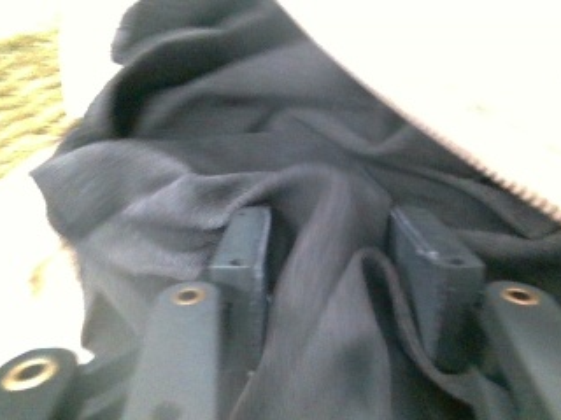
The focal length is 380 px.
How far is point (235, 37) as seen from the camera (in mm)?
144

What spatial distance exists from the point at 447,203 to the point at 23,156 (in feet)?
0.78

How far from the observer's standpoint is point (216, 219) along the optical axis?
0.11m

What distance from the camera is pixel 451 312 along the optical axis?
0.08m

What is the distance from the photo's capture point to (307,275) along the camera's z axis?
9.3cm

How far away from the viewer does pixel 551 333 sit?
0.202 feet

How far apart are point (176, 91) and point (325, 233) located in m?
0.09

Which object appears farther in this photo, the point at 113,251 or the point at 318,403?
the point at 113,251

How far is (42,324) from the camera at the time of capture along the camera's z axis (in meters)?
0.16

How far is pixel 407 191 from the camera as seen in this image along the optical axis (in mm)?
130

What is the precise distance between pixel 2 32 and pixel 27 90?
3.1cm

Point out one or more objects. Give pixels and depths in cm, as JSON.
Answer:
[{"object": "dark cloth", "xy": [276, 200], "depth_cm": 11.8}]

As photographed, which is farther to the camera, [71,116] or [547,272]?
[71,116]

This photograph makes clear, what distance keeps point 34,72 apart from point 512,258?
25.3 centimetres

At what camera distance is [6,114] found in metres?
0.22

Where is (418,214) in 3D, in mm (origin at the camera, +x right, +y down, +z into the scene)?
(39, 1, 107)

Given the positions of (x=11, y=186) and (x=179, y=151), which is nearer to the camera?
(x=179, y=151)

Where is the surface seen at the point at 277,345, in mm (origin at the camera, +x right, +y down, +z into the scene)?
(0, 30, 85)
